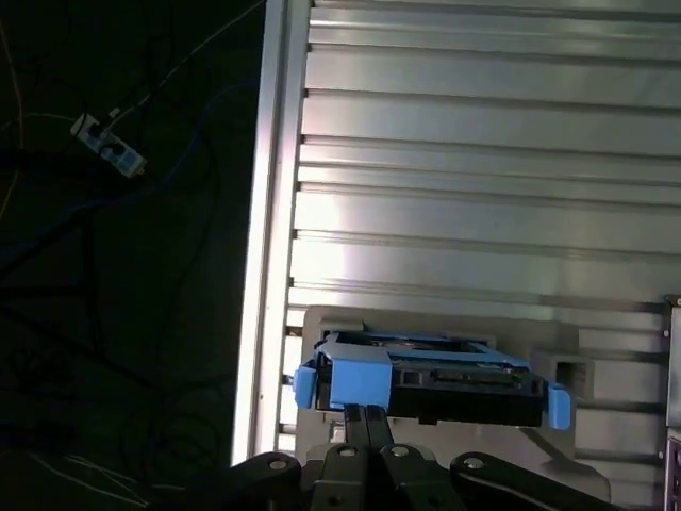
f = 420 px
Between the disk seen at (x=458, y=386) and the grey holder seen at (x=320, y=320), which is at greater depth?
Probably the grey holder.
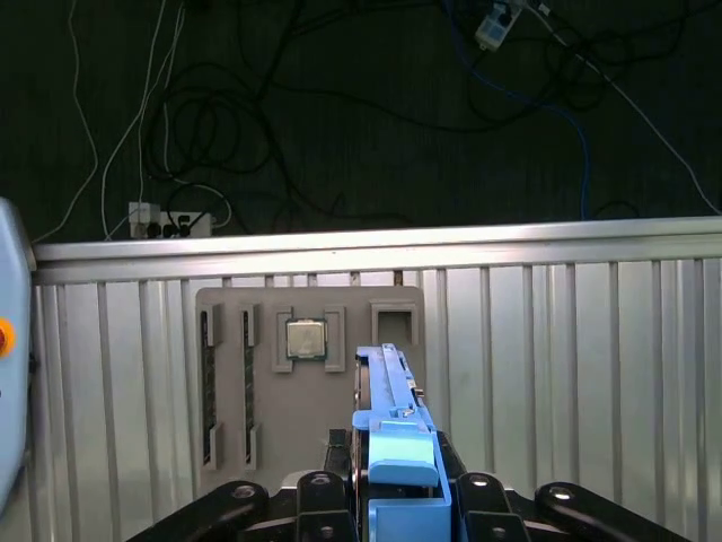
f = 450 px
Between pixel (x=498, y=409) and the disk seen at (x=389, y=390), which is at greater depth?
Probably pixel (x=498, y=409).
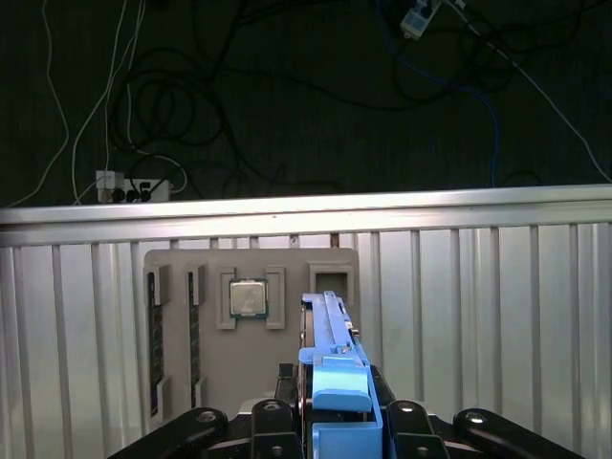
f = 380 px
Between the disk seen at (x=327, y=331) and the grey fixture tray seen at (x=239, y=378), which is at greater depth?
Probably the grey fixture tray.
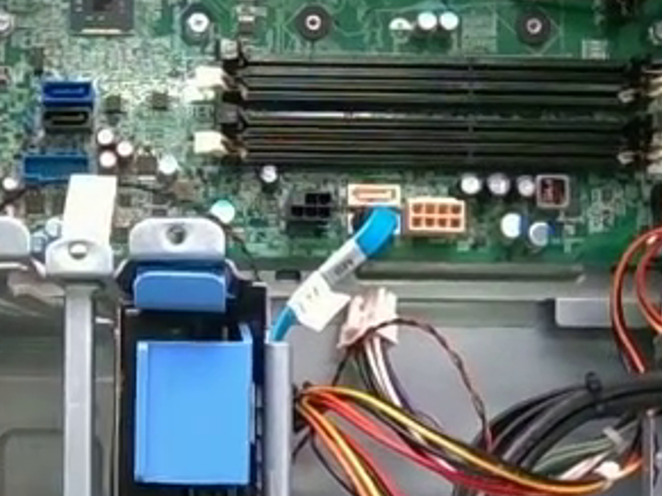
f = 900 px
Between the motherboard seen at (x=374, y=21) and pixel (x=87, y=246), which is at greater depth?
Probably the motherboard seen at (x=374, y=21).
